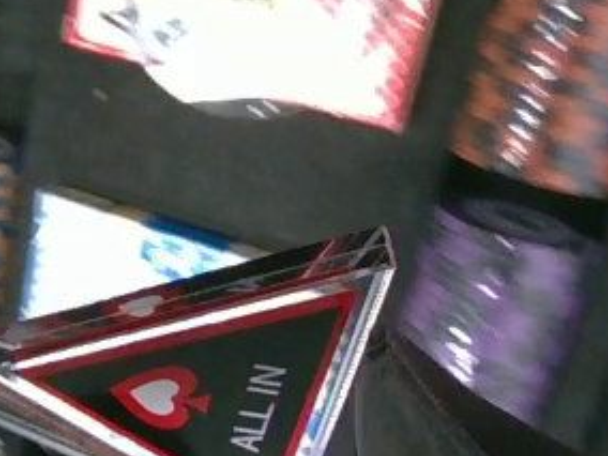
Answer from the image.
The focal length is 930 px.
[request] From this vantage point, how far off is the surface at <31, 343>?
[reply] 0.148 m
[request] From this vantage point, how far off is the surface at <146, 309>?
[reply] 0.150 m
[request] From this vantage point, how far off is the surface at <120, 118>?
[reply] 0.252 m
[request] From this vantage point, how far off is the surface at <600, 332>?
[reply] 0.230 m
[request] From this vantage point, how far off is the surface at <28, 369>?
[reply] 0.147 m
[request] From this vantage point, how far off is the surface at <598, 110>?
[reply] 0.207 m
